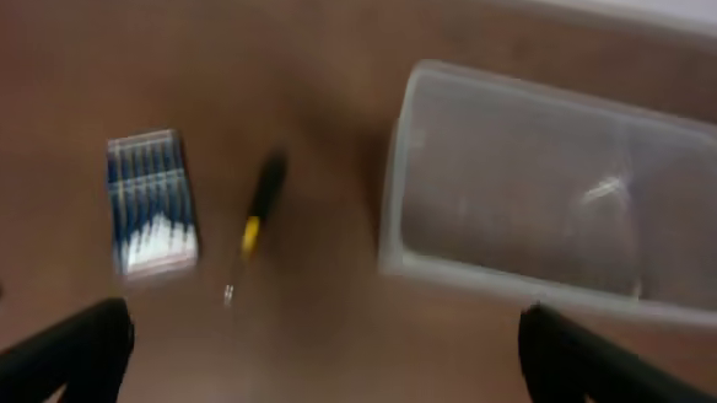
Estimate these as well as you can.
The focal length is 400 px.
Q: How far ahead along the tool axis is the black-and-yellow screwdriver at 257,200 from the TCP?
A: Approximately 11.0 in.
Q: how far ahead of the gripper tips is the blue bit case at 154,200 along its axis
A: Approximately 10.3 in.
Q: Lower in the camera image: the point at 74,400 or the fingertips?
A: The point at 74,400.
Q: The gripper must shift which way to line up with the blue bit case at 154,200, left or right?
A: Left.
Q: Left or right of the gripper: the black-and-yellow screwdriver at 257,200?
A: Left.
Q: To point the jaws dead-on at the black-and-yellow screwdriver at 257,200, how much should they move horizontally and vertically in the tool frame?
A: Left by 2.7 in and down by 4.7 in.
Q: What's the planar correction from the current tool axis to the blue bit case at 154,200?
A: Left by 6.5 in and down by 4.4 in.
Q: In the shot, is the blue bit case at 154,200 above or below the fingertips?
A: Above.
